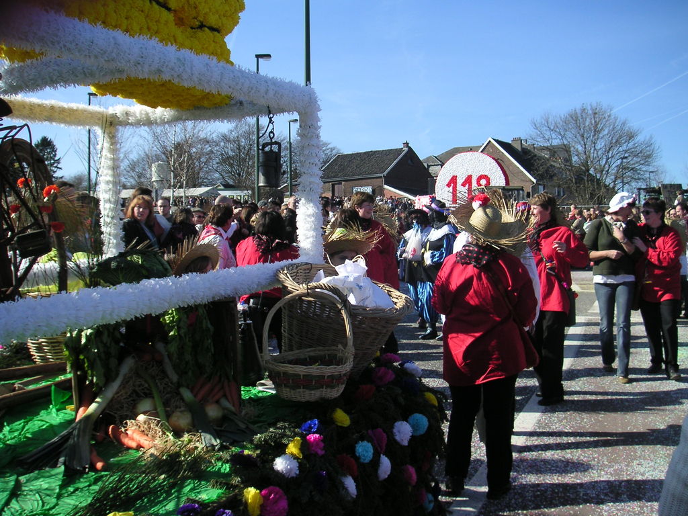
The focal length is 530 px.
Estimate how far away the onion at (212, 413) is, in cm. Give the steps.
Edges: (214, 402), (214, 422)
Actual size ≈ 8.6 cm
Size in the image = 422 − 402 = 20 px
Distance from the camera = focal length × actual size ÷ size in the image = 530 × 8.6 ÷ 20 = 227.9 cm
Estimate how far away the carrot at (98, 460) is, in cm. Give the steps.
Edges: (91, 449), (106, 468)
Actual size ≈ 9.1 cm
Size in the image = √((106 − 91)² + (468 − 449)²) = 24 px
Distance from the camera = focal length × actual size ÷ size in the image = 530 × 9.1 ÷ 24 = 201.0 cm
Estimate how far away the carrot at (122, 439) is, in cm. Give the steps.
Edges: (108, 428), (140, 449)
Actual size ≈ 15.5 cm
Size in the image = √((140 − 108)² + (449 − 428)²) = 38 px
Distance from the camera = focal length × actual size ÷ size in the image = 530 × 15.5 ÷ 38 = 216.2 cm
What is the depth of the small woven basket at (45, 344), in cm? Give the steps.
Edges: (46, 292), (46, 363)
Actual size ≈ 38.5 cm
Size in the image = 363 − 292 = 71 px
Distance from the camera = focal length × actual size ÷ size in the image = 530 × 38.5 ÷ 71 = 287.4 cm
